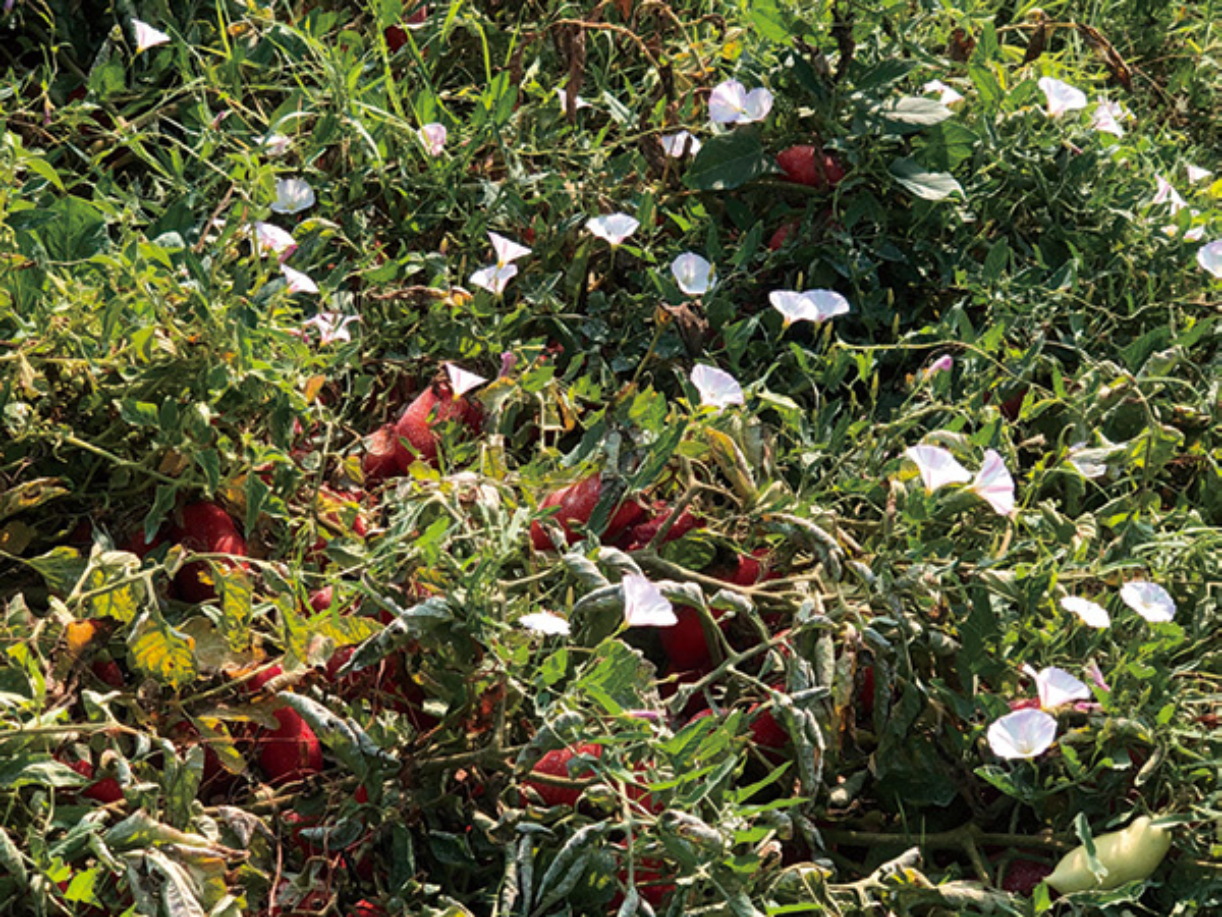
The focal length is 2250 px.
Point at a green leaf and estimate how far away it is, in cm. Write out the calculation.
Position in the image: (728, 162)
Edge pixels: (685, 180), (762, 147)
Span in the image = sqrt((762 - 685)^2 + (180 - 147)^2) = 84 px
Actual span: about 4.9 cm
Distance = focal length * actual span / span in the image = 2250 * 4.9 / 84 = 131.2 cm
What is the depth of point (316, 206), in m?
1.313
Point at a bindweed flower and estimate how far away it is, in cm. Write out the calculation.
Position in the image: (1023, 734)
Edge pixels: (988, 742), (1056, 726)
Span in the image = sqrt((1056 - 988)^2 + (742 - 726)^2) = 70 px
Actual span: about 3.2 cm
Distance = focal length * actual span / span in the image = 2250 * 3.2 / 70 = 102.9 cm
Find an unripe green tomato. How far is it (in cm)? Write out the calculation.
Position in the image: (1115, 858)
Edge pixels: (1051, 885), (1170, 836)
Span in the image = sqrt((1170 - 1051)^2 + (885 - 836)^2) = 129 px
Actual span: about 5.8 cm
Distance = focal length * actual span / span in the image = 2250 * 5.8 / 129 = 101.2 cm
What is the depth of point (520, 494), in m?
1.109
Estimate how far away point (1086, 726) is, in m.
1.052
